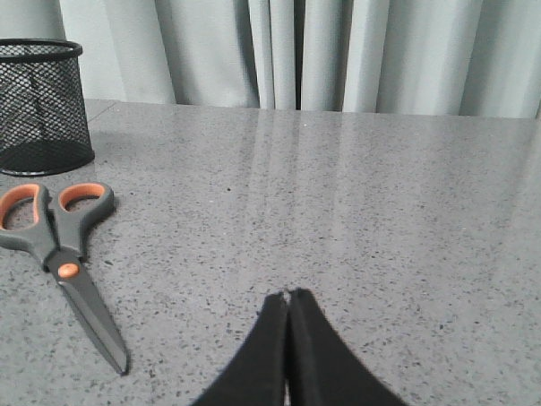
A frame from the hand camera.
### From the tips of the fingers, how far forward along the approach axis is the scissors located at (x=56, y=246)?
14.2 cm.

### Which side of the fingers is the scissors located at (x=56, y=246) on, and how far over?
It's 13.7 cm to the left.

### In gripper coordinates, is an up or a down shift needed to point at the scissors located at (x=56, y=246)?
Move the gripper down.

